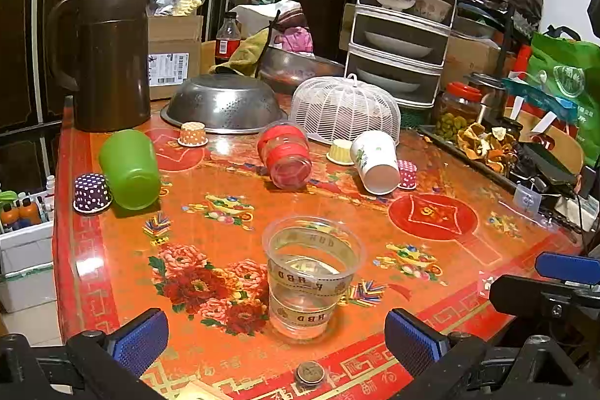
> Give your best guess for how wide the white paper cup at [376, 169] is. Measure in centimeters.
Just about 6.0 cm.
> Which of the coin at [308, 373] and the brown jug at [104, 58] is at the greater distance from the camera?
The farther one is the brown jug.
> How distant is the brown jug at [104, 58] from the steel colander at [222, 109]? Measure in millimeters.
roughly 236 mm
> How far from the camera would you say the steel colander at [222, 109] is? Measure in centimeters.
The depth is 63.0 cm.
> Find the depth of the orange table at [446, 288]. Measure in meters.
Roughly 0.359 m from the viewpoint.
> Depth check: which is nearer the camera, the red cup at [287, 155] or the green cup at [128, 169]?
The green cup is nearer.
